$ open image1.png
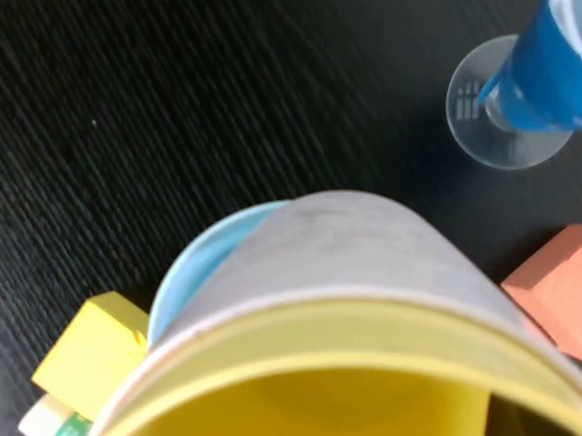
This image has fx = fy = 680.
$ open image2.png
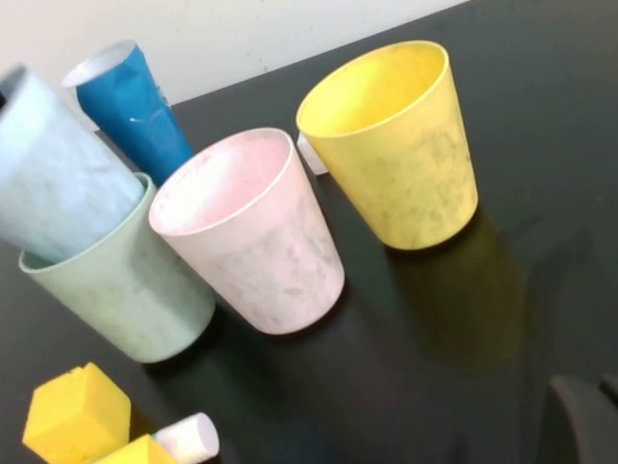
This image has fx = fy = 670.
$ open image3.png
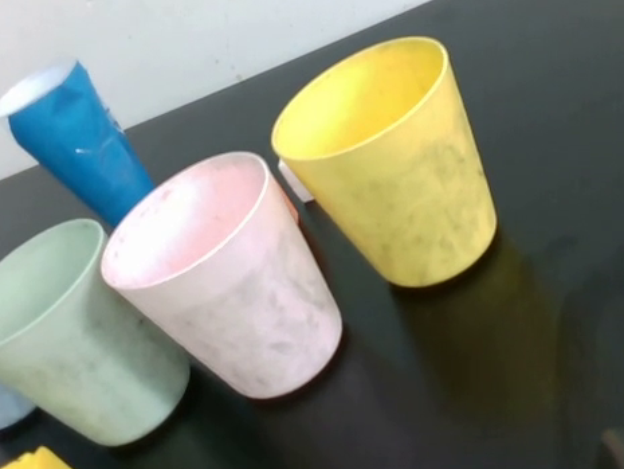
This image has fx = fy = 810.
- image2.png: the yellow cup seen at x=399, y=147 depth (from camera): 11.2 inches
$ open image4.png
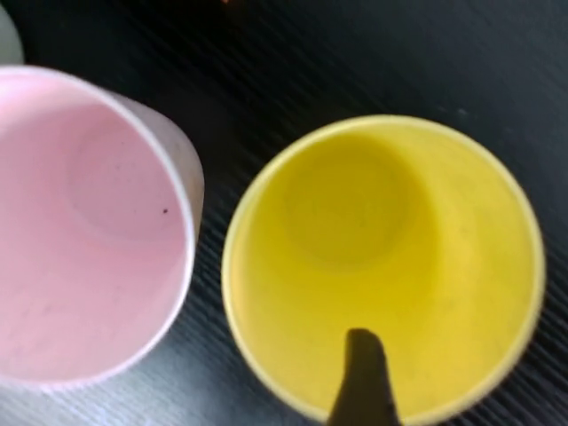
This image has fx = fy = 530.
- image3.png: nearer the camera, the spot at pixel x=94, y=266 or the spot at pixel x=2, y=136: The spot at pixel x=94, y=266
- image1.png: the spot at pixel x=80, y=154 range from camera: 11.1 inches
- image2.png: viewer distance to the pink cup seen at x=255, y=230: 11.0 inches
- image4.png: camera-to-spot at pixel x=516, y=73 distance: 8.1 inches
